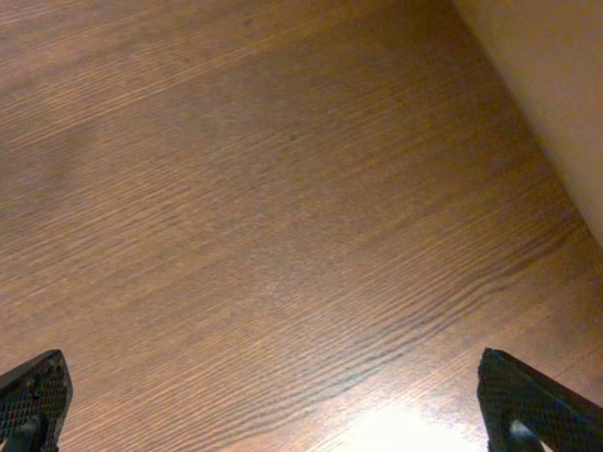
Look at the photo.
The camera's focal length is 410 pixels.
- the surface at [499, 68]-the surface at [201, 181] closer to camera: the surface at [201, 181]
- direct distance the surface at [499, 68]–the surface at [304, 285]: 27.9 cm
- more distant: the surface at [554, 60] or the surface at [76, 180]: the surface at [554, 60]
